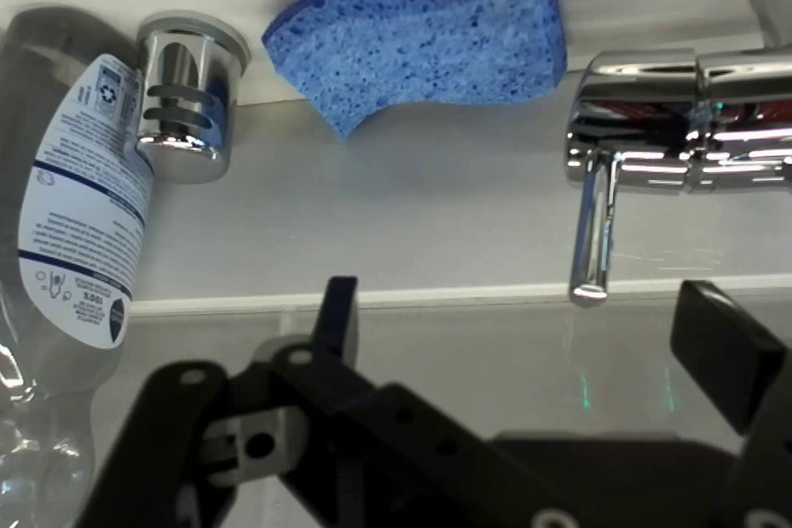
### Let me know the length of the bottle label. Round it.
11 cm

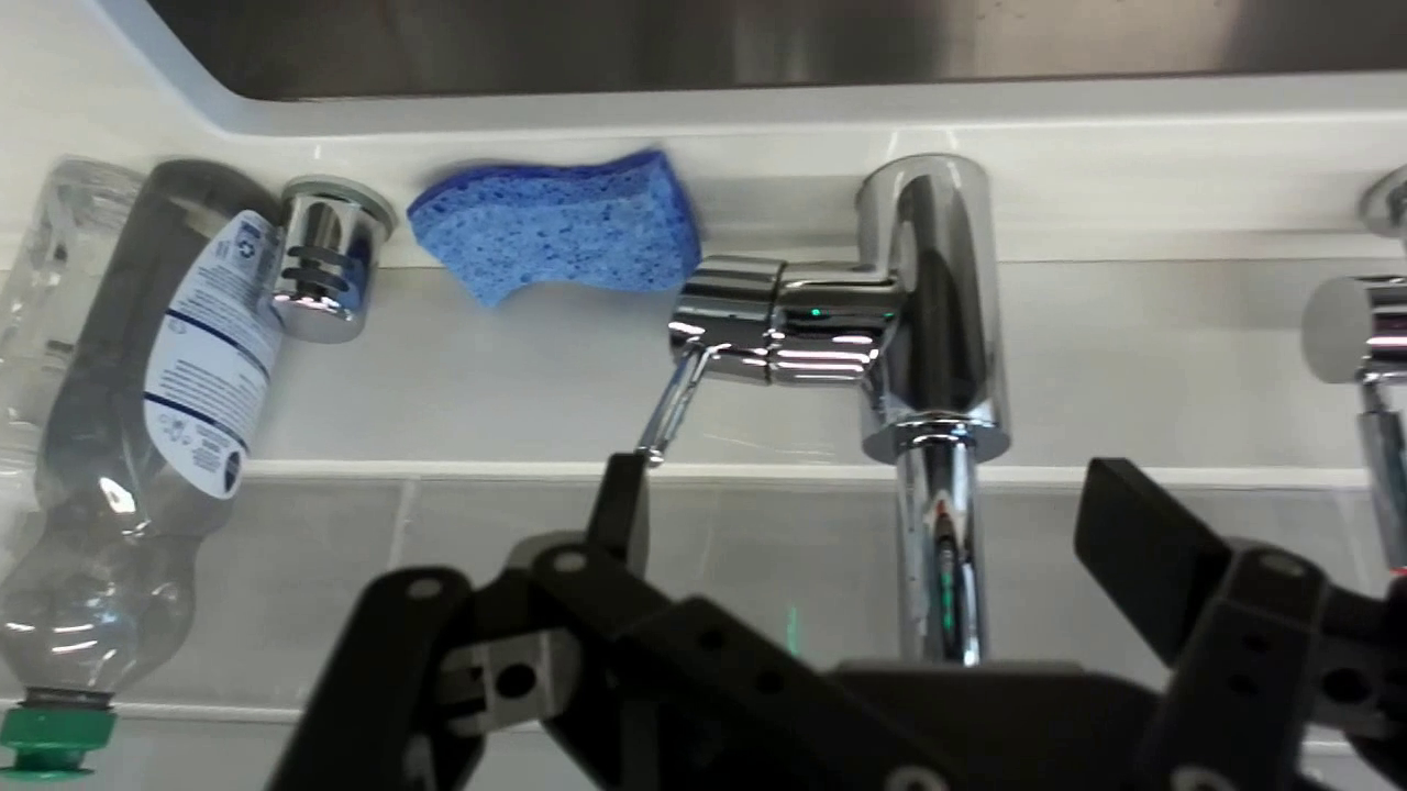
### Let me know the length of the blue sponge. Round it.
11 cm

